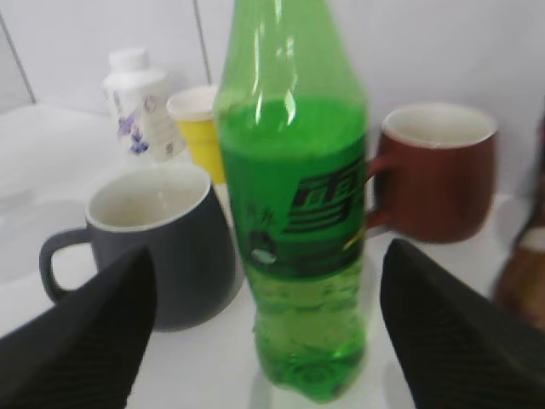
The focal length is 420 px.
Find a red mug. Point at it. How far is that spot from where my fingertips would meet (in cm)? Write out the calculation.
Where the fingertips would meet: at (270, 276), depth ≈ 12.1 cm
Red mug: at (432, 169), depth ≈ 30.4 cm
Ahead = object depth - fingertip depth = 30.4 - 12.1 = 18.3 cm
Right of the fingertips ≈ 11.6 cm
Down from the fingertips ≈ -3.9 cm
Total distance = √(ahead² + right² + down²) = √(18.3² + 11.6² + (-3.9)²) = 22.0 cm
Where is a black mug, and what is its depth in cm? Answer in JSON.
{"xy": [162, 208], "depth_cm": 29.1}
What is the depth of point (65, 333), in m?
0.077
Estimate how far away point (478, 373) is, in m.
0.071
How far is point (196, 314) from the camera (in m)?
0.283
